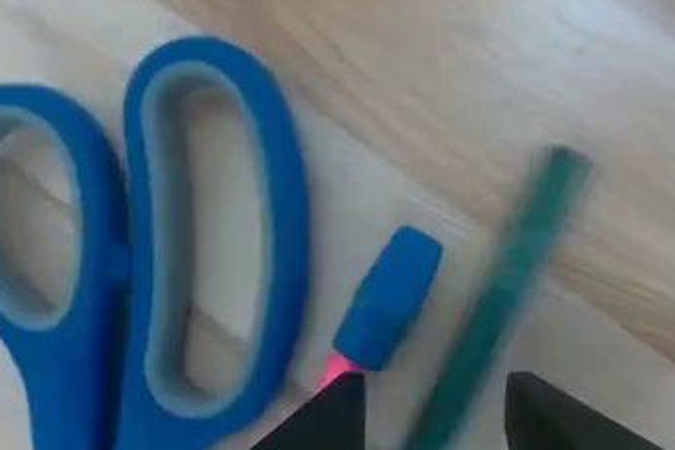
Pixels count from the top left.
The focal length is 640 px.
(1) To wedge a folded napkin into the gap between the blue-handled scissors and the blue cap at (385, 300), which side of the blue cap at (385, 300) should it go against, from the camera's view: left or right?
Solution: left
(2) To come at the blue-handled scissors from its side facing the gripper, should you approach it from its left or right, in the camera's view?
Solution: right
